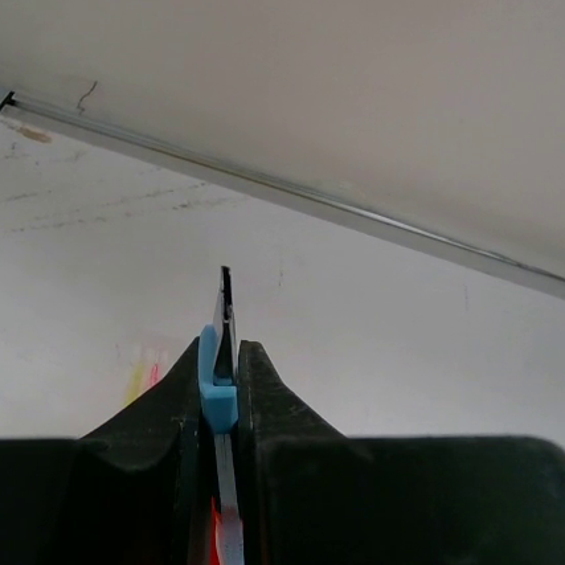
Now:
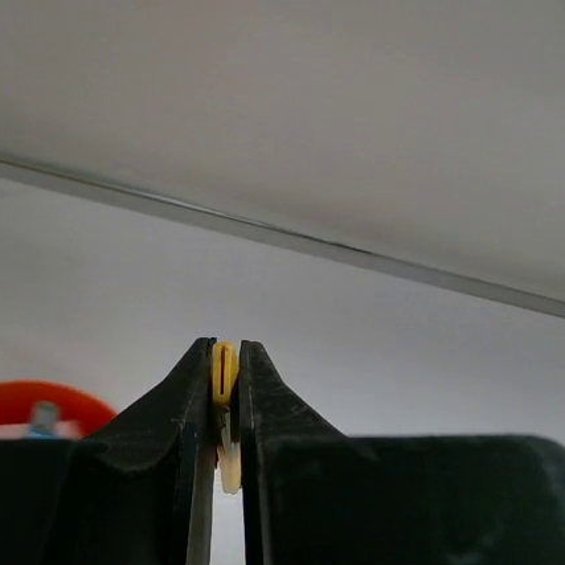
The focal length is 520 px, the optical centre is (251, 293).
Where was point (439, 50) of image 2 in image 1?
out of view
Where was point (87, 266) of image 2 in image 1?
[299, 285]
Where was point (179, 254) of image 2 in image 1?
[399, 281]
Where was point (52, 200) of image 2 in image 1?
[268, 211]
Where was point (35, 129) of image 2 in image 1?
[259, 136]
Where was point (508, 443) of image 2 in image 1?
on the gripper
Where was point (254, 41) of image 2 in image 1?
[541, 28]
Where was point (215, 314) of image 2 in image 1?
[437, 355]
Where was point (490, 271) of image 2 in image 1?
out of view
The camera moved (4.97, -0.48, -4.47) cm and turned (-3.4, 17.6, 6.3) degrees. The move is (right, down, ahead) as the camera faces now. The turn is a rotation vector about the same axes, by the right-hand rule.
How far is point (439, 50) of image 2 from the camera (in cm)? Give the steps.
Match in image 1: out of view, so can't triangulate
Depth ≈ 35.3 cm
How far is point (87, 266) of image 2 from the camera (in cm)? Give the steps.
Match in image 1: (299, 285)
Lens distortion: small
With the camera's turn undone = (299, 285) rotated by (3.4, -17.6, -6.3) degrees = (135, 257)
Disparity in x = 135 − 87 = 48 px
Pixels from centre = 135 − 251 = -116 px
Depth = (focal length × move right − pixels from centre × move ahead) / disparity = (520 × 4.97 − (-116) × (-4.47)) / 48 = (2584.4 − 518.52) / 48 = 2065.88 / 48 = 43.0 cm
